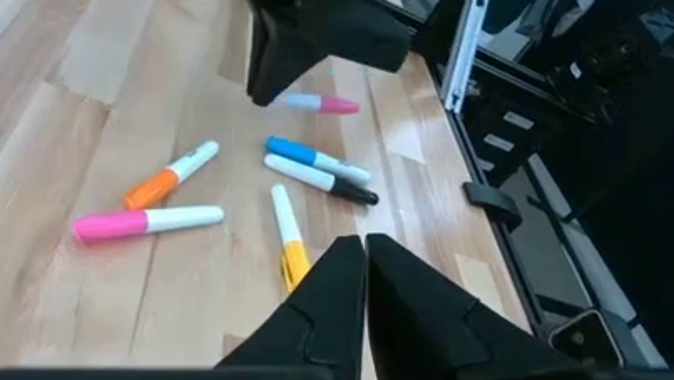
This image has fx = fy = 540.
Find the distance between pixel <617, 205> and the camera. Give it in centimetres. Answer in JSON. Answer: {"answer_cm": 231}
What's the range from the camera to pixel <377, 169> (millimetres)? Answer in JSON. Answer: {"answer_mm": 449}
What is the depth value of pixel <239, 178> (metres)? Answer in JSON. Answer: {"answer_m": 0.36}
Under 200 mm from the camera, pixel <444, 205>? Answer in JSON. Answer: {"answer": false}
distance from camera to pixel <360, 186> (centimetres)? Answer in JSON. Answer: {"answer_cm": 42}
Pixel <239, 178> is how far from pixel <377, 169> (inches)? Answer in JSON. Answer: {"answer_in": 5}
